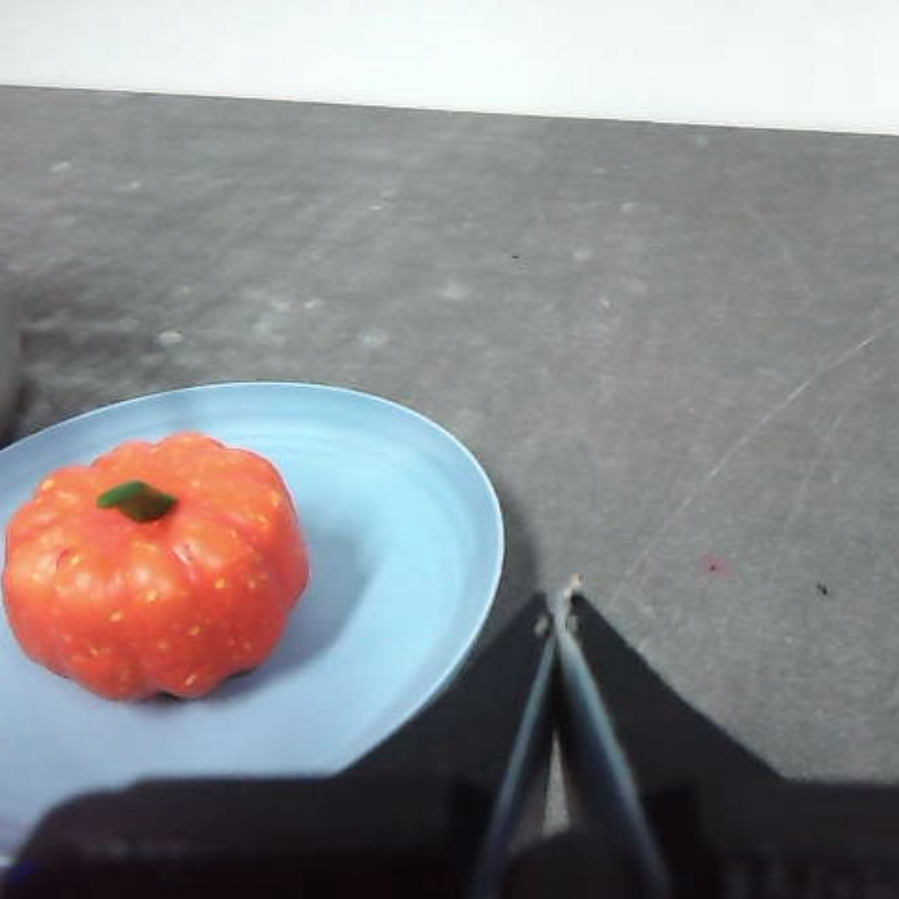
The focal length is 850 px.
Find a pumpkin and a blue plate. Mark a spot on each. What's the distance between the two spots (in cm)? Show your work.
Pumpkin: pixel (155, 570), depth ≈ 22.4 cm
Blue plate: pixel (398, 509), depth ≈ 31.8 cm
Difference in the image plane ≈ 4.7 cm
Depth difference = 31.8 - 22.4 = 9.4 cm
Total distance = √(difference in the image plane² + depth difference²) = √(4.7² + 9.4²) = 10.5 cm
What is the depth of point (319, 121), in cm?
72.1
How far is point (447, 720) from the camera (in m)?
0.09
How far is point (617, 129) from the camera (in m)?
0.71
